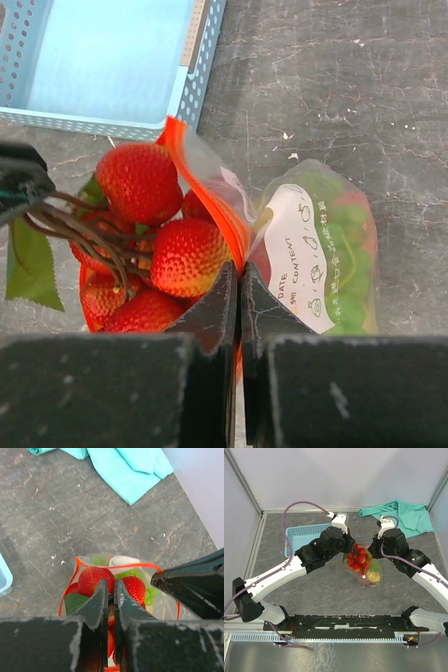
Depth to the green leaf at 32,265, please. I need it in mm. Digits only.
189
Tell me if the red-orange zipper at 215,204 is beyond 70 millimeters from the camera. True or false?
true
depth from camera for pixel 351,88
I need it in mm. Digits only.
384
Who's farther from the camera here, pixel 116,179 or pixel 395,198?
pixel 395,198
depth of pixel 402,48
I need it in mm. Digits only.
372
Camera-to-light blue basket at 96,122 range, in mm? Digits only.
379
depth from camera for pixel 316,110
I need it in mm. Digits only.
392
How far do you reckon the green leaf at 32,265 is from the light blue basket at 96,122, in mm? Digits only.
230
